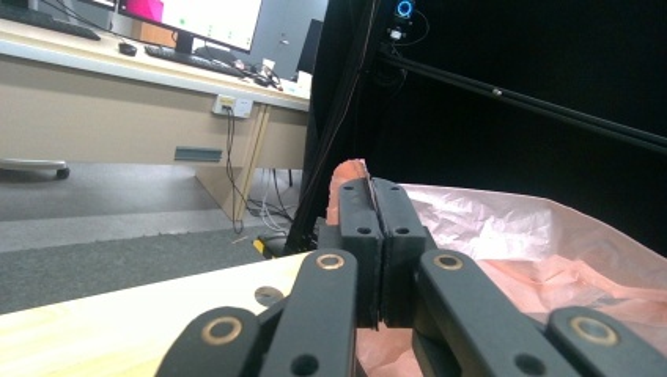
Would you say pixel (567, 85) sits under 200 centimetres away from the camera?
Yes
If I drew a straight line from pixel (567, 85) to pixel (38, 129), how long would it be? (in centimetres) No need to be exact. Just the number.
174
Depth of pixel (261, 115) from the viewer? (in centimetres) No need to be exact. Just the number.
163
